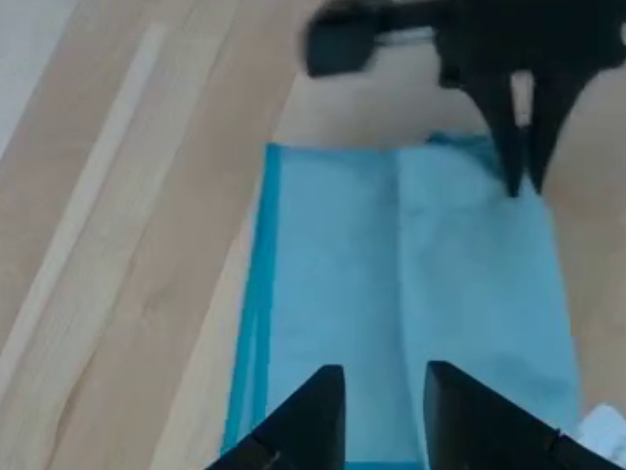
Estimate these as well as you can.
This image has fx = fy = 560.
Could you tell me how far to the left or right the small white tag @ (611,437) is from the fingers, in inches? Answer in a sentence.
I'd say 5.1 inches right.
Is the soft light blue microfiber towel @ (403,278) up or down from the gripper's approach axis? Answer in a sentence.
You'd move down.
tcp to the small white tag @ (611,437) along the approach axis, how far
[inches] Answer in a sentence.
I'd say 5.4 inches.
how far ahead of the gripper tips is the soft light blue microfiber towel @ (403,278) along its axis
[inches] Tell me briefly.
6.9 inches ahead.
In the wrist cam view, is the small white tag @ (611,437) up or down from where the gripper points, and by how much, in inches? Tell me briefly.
Roughly 4.1 inches down.
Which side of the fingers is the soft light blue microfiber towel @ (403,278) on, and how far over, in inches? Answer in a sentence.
My estimate is 1.1 inches right.
